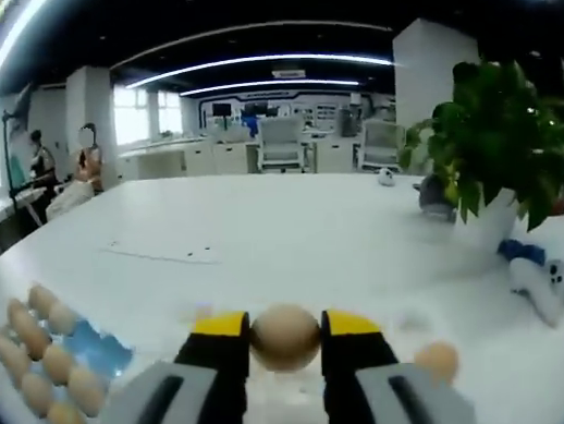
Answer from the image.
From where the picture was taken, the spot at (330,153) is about 93 in away.
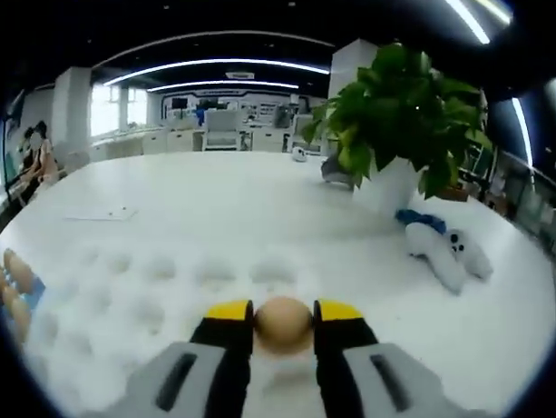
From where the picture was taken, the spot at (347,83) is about 96 in away.
